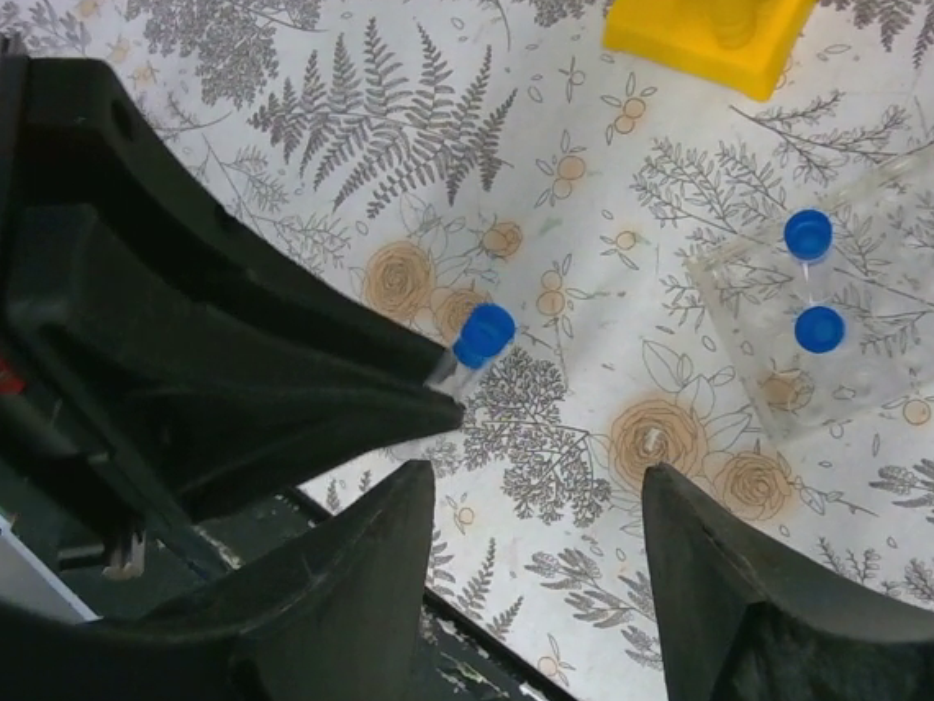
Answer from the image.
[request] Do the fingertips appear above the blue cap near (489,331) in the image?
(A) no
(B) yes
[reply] (A)
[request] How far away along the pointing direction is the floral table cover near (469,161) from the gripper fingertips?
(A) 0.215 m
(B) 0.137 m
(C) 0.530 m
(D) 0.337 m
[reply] (A)
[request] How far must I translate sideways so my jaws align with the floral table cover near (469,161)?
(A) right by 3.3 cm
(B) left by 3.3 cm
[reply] (B)
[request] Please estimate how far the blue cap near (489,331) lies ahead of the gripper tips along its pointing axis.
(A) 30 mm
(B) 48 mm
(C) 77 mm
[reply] (B)
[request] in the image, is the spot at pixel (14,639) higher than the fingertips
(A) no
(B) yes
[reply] (A)
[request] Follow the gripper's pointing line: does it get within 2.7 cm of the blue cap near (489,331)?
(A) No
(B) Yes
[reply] (B)
